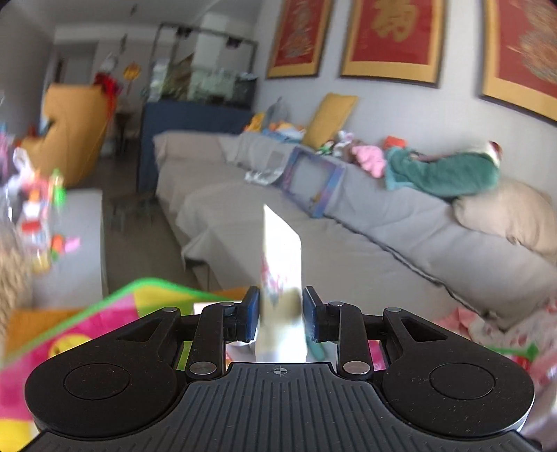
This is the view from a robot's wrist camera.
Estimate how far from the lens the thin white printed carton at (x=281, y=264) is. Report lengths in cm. roughly 14.0 centimetres
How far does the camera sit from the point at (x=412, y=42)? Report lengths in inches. roughly 38.1 inches
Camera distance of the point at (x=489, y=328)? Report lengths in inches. roughly 19.3 inches
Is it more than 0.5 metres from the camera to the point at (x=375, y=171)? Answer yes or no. yes
